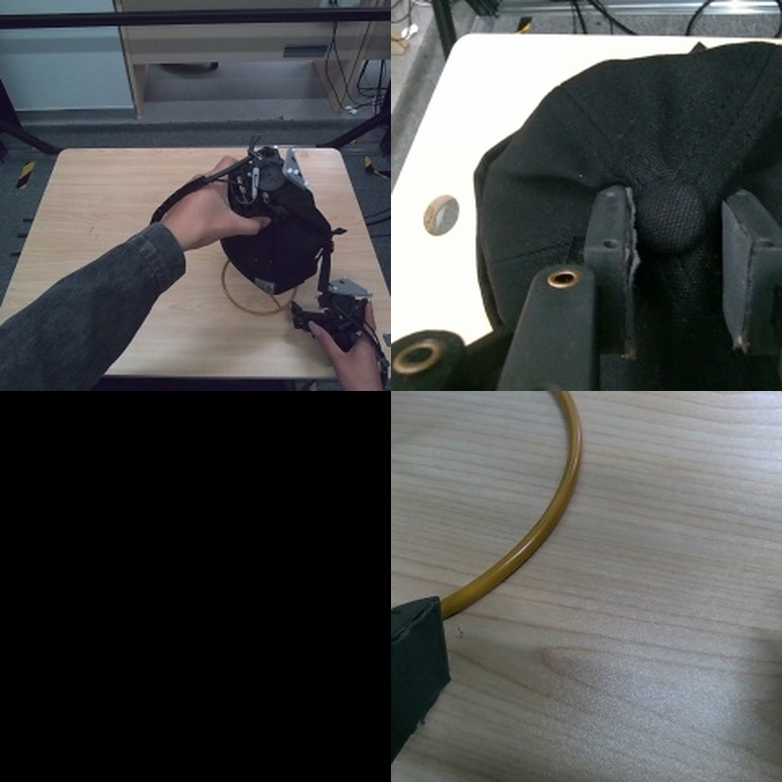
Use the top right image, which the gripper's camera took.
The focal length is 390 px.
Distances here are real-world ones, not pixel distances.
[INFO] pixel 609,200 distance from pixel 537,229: 0.032 meters
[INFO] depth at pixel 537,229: 0.122 meters
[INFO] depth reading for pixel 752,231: 0.079 meters
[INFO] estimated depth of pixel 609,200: 0.099 meters
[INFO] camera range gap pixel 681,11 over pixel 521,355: 1.104 meters
